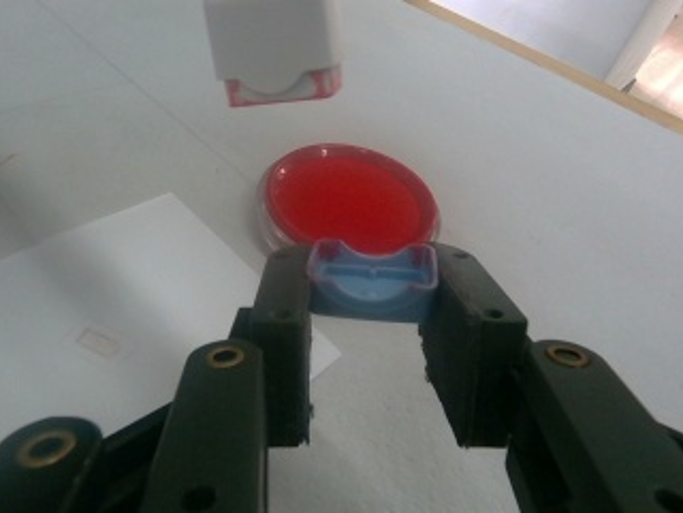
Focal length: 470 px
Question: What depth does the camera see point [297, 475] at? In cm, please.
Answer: 13.3

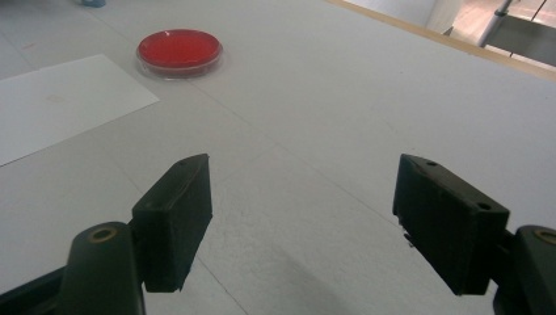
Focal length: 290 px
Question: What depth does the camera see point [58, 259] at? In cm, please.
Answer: 13.7

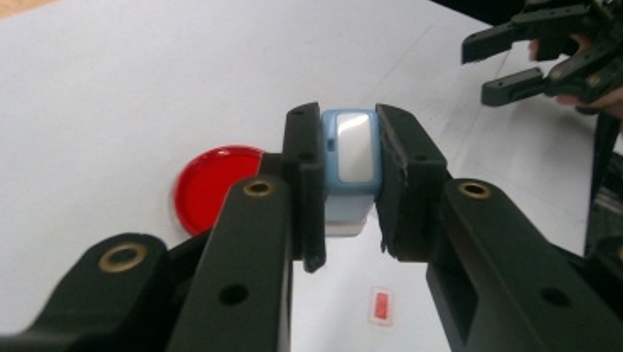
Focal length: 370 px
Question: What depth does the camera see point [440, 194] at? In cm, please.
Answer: 8.5

